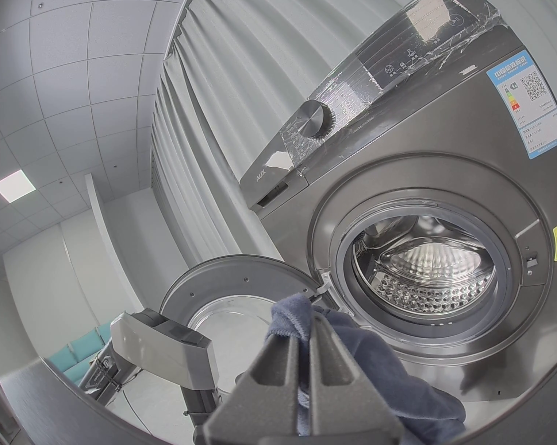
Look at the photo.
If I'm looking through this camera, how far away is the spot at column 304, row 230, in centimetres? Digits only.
40.4

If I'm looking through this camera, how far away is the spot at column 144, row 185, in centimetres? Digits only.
392.1

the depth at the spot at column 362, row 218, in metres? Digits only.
0.298

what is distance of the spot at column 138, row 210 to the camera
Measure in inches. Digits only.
146.1

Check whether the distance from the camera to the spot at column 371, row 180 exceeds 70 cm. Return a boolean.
False

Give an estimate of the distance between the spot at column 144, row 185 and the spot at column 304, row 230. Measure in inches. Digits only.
189.7

